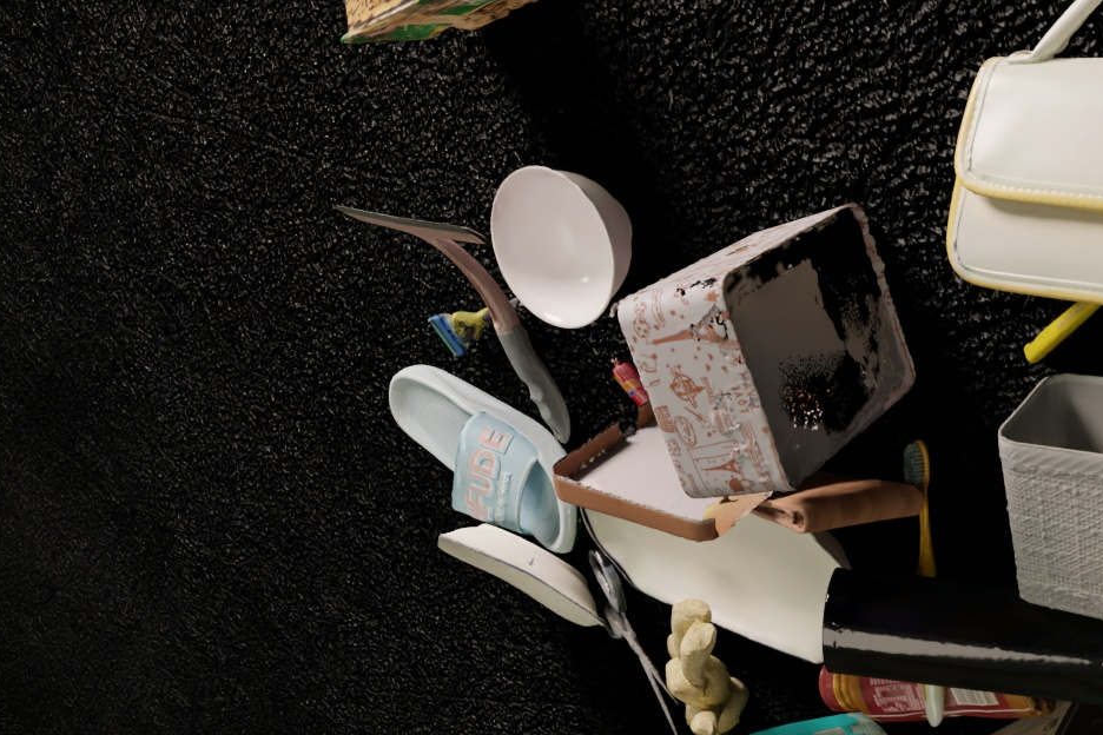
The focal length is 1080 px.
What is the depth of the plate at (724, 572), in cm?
84.0
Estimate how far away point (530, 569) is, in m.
0.958
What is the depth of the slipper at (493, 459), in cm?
97.4
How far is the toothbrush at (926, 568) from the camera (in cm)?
71.7
